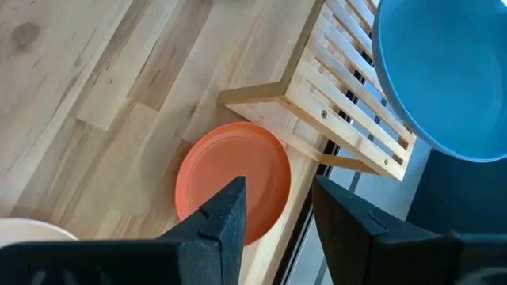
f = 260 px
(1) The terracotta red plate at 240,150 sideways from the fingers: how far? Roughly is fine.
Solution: 0.04 m to the left
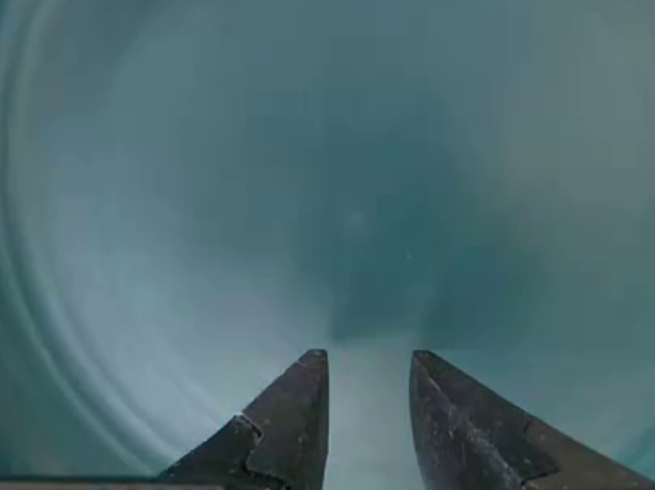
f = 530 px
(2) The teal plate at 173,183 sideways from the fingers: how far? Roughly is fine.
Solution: 0.04 m to the left
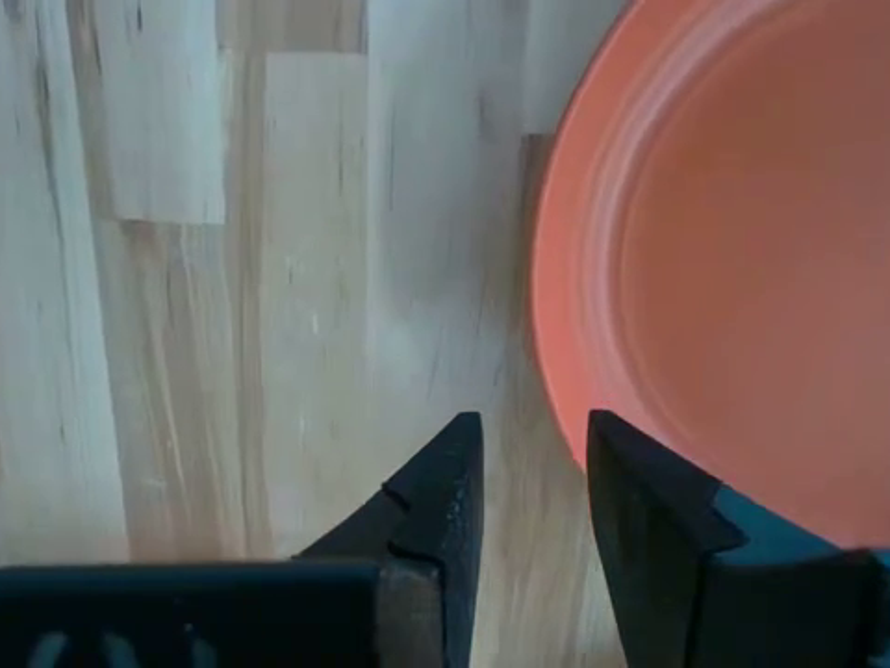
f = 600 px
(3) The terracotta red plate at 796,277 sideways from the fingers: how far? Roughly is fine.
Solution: 0.08 m to the right
